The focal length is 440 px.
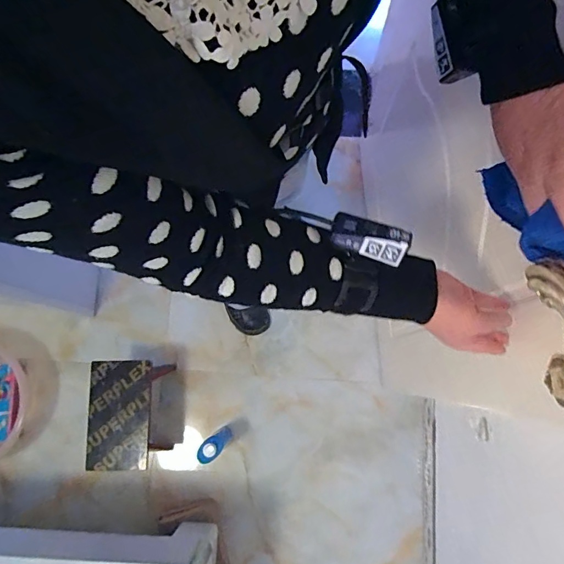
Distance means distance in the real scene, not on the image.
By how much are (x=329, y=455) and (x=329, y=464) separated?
2.4cm

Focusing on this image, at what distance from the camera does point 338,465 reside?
124.3 centimetres

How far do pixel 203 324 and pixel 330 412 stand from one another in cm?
45.5

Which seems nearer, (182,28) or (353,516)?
(182,28)

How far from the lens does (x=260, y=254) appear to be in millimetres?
379

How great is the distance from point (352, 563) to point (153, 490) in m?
0.582

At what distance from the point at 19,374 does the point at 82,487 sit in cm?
37.2

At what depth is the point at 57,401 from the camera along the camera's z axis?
134.9 cm

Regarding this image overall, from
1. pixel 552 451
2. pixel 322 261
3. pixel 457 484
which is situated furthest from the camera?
pixel 457 484

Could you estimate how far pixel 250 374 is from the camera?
4.252ft

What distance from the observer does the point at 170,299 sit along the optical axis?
1325mm

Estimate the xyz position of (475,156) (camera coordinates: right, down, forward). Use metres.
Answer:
(0.258, -0.167, 0.586)

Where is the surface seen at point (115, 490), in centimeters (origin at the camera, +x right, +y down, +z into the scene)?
(-47.4, 59.2, 124.9)

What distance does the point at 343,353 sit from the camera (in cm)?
129.8

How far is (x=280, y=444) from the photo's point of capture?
127.2 cm

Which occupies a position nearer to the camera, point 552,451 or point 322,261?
point 322,261

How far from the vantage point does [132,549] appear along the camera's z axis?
0.913m

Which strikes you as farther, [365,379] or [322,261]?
[365,379]

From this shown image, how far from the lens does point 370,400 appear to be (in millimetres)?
1253

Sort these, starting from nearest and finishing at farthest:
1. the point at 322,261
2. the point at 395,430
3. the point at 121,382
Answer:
the point at 322,261 < the point at 121,382 < the point at 395,430

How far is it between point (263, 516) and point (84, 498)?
50.6 centimetres

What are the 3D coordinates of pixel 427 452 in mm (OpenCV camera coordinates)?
(399, 467, 1201)

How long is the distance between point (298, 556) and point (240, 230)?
1.137m
